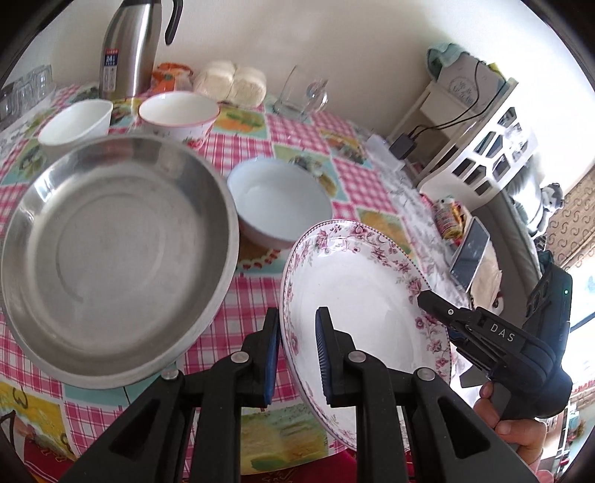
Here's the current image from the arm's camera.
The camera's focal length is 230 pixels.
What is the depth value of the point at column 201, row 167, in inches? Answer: 7.5 in
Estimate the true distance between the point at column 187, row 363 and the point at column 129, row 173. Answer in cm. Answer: 19.4 cm
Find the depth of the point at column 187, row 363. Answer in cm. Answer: 15.8 cm
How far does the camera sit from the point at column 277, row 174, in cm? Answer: 25.4 cm
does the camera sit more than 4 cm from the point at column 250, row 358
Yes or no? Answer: Yes
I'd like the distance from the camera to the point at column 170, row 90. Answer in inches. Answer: 12.2 in
